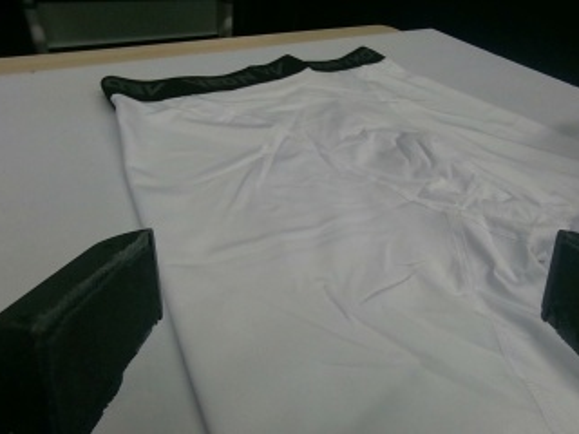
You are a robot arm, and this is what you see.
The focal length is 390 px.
### Let me know the depth of pixel (11, 259).
A: 0.201 metres
B: 0.439 metres
A

### Can you tell how far pixel (120, 268) is from the camera?
A: 0.173 metres
B: 0.114 metres
C: 0.075 metres
D: 0.049 metres
C

### pixel (433, 317) further than 0.3 metres from cam
A: Yes
B: No
B

### Could you tell me how far apart pixel (11, 259) and pixel (433, 317) really are?
A: 0.346 metres
B: 0.212 metres
B

### What depth does the camera see pixel (254, 284) at?
A: 0.202 metres
B: 0.036 metres
C: 0.064 metres
D: 0.114 metres
A

### Okay, pixel (386, 292) versus pixel (26, 141): which one's closer to the camera?
A: pixel (386, 292)
B: pixel (26, 141)
A

### Compute the depth of pixel (339, 163) in camera coordinates.
A: 0.637 metres
B: 0.293 metres
B

